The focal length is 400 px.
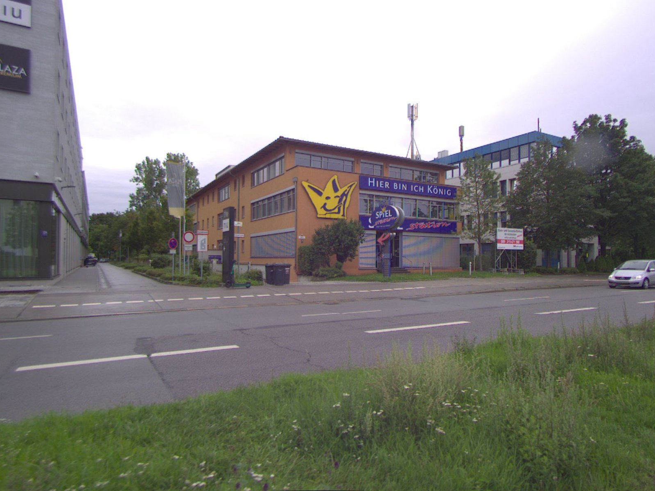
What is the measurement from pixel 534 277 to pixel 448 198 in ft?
42.3

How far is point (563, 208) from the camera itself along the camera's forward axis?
33.6 meters

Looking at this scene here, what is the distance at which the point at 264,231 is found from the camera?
35.3 metres

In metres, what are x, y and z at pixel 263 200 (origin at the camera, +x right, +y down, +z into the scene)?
(-5.75, -3.86, 35.89)

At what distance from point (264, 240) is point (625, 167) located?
104ft

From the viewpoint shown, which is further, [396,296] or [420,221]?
[420,221]

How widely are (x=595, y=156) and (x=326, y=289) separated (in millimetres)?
32050

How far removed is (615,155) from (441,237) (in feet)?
54.1

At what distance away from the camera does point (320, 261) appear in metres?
28.0

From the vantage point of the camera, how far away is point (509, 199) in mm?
36172

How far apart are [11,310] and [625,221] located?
41857mm

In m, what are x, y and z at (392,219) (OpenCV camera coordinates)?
(3.89, -1.51, 24.09)

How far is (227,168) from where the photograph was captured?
4145 centimetres

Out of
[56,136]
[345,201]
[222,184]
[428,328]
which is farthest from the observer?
[222,184]

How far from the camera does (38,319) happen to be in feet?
34.5

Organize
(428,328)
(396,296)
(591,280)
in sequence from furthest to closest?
(591,280), (396,296), (428,328)

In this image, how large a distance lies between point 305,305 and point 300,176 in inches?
701

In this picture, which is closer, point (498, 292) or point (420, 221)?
point (498, 292)

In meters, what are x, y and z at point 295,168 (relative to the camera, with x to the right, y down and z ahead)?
(-2.35, -5.46, 29.85)

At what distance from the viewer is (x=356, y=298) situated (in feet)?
52.3

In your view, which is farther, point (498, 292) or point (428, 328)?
point (498, 292)

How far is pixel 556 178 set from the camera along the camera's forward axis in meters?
39.0

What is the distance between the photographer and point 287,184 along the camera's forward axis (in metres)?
31.0
